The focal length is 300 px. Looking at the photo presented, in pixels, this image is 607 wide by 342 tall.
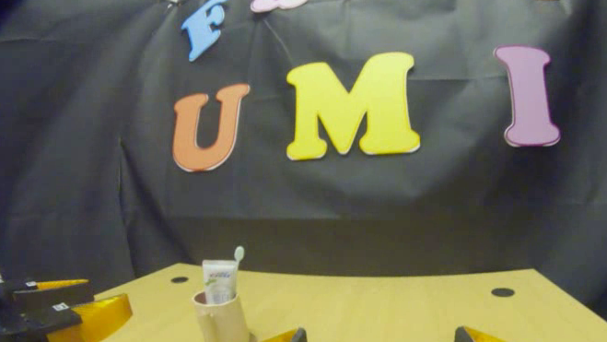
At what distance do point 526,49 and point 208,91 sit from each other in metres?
0.903

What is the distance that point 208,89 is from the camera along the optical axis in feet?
2.865

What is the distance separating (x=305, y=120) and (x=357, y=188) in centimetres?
24.1

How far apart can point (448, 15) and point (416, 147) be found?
46.4cm

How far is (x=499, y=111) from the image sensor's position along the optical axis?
1.772 feet

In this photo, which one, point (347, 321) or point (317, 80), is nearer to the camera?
point (347, 321)

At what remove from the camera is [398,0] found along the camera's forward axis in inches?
27.99

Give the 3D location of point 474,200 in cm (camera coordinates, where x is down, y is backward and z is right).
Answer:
(6.8, -56.6, 37.5)

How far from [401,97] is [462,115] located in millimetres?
153

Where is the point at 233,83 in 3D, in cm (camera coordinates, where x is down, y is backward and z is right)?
(-30.1, -84.9, -22.6)

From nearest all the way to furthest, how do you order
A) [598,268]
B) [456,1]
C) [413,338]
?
[413,338] → [598,268] → [456,1]

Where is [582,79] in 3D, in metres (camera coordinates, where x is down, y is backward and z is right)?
(-0.308, -0.459, 0.668)

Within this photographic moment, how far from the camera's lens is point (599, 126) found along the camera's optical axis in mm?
435

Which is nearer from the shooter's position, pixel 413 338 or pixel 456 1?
pixel 413 338

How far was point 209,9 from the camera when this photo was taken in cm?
91.8

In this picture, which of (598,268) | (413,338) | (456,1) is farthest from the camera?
(456,1)

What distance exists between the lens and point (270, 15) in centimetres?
84.1

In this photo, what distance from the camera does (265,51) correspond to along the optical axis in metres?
0.831

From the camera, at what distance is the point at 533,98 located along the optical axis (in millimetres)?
500

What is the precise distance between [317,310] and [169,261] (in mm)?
612

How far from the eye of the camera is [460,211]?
1.897ft

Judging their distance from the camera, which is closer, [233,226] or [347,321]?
[347,321]

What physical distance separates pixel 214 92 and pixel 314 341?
2.625 ft
